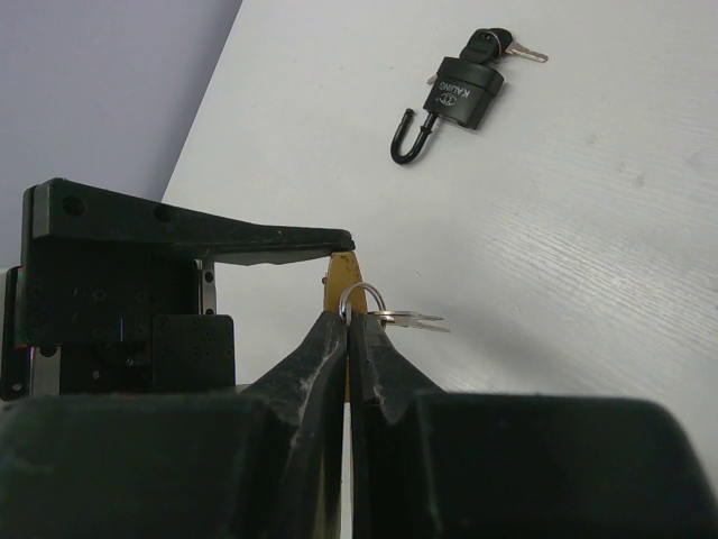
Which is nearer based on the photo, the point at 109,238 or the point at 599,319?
the point at 109,238

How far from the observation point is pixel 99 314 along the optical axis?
0.575ft

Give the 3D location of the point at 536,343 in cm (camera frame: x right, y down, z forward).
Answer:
(13.2, 5.6, 32.0)

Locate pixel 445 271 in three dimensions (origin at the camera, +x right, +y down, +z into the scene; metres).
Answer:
(0.077, 0.004, 0.377)

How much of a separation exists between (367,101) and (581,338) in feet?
1.037

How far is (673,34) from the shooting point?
0.981ft

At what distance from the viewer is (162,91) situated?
0.686 meters

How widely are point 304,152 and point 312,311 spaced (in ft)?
0.627

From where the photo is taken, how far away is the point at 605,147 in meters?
0.314

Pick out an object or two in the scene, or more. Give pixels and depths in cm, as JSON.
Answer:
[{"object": "black padlock", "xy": [461, 90], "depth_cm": 36.6}]

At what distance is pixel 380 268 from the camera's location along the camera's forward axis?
421 millimetres

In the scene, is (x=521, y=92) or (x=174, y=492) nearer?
(x=174, y=492)

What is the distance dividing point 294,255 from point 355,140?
0.299 m

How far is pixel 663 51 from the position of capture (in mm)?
301

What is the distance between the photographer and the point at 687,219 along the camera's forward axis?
0.907ft

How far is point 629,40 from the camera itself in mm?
315

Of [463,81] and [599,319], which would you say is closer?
[599,319]

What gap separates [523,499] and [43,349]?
7.28 inches
